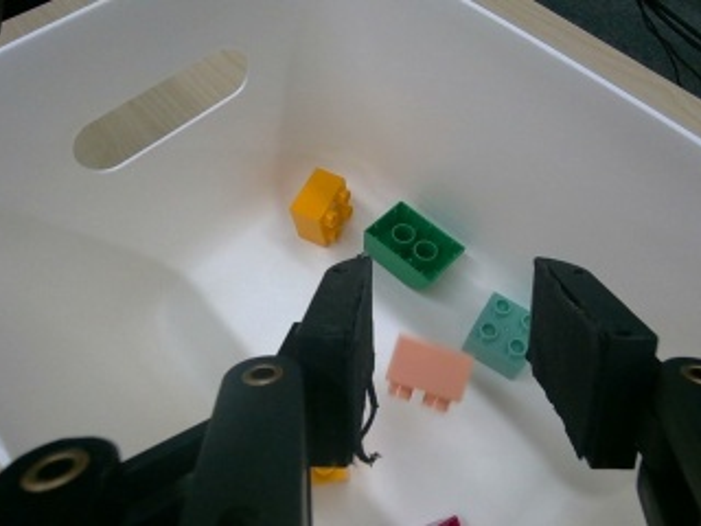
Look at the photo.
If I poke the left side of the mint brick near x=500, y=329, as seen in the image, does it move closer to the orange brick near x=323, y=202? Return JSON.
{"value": "no"}
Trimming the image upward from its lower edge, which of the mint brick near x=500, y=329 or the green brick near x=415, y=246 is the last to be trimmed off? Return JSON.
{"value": "the green brick"}
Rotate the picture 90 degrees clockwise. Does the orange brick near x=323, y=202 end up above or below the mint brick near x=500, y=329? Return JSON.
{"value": "above"}
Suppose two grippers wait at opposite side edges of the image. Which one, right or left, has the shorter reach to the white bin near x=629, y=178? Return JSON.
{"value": "right"}
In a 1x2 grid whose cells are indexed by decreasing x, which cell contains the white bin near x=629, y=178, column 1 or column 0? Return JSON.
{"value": "column 0"}
